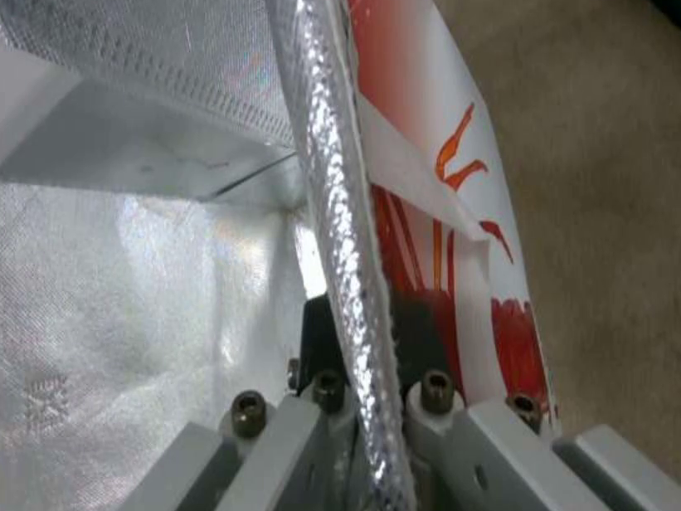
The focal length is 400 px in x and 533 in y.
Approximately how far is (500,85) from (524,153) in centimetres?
15.5

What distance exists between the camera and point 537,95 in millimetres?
900

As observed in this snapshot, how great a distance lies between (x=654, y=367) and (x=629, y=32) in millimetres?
554

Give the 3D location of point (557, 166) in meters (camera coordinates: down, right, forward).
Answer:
(-0.133, 0.433, 0.825)

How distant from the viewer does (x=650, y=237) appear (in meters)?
0.727

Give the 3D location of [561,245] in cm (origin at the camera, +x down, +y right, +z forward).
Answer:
(-1.4, 41.0, 76.5)

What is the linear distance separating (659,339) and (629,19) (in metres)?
0.548

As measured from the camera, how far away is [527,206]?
812mm

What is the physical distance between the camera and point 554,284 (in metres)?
0.743

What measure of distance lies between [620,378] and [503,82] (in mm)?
531

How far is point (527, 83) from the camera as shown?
3.013 feet

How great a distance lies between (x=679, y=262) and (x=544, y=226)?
20.8 centimetres

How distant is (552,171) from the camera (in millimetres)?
824

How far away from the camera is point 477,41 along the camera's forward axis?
1.006 m

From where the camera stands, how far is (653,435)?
2.027 feet

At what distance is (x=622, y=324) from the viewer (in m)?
0.687

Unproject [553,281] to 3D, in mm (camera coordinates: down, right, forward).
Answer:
(36, 386, 744)

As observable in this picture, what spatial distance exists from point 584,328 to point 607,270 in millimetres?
95
